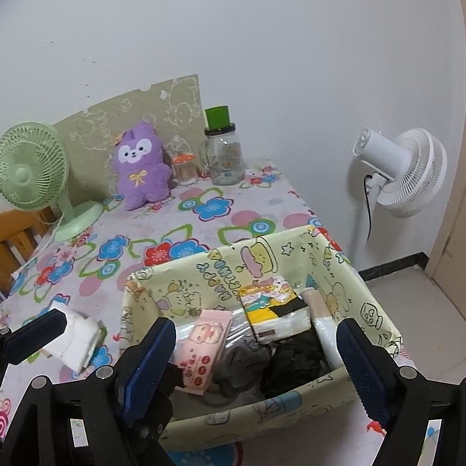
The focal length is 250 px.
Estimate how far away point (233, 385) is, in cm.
19.2
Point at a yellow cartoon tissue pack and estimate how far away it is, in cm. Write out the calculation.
Location: (276, 313)
Opposite edges: (248, 319), (299, 298)
Apparent size = sqrt((299 - 248)**2 + (319 - 298)**2) = 55 px
Actual size ~ 4.9 cm
Depth = focal length * actual size / apparent size = 250 * 4.9 / 55 = 22.3 cm
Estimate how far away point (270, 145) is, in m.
0.680
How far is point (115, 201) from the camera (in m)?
0.626
